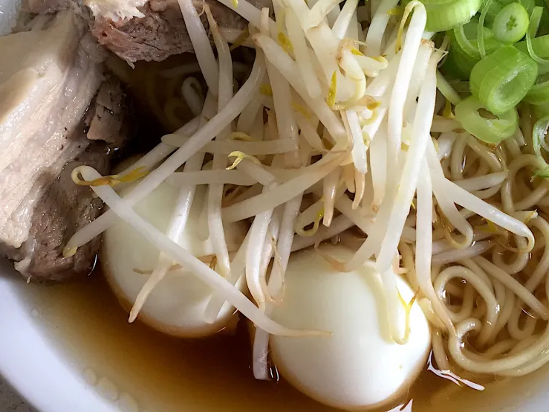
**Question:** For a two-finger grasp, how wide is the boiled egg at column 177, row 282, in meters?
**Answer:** 0.043 m

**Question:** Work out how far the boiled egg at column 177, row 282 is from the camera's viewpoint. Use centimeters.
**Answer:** 22.8 cm

